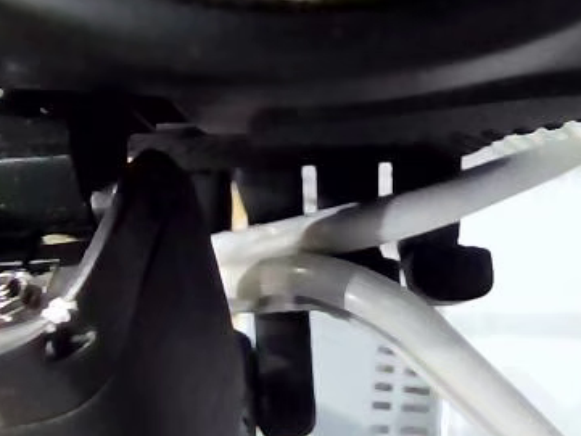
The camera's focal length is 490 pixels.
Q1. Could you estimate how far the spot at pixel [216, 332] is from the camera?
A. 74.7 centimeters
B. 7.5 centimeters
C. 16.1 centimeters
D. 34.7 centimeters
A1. B.

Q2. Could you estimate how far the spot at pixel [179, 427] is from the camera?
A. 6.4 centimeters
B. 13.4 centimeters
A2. A.

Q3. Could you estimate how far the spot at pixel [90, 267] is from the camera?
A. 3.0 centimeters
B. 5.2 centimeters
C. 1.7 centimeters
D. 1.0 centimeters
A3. B.

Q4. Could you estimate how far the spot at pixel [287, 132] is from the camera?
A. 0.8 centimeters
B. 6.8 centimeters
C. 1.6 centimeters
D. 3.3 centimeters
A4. B.

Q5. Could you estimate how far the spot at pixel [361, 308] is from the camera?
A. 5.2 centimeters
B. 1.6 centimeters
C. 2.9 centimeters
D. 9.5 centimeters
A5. D.

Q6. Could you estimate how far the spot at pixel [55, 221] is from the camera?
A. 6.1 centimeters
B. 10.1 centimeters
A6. A.

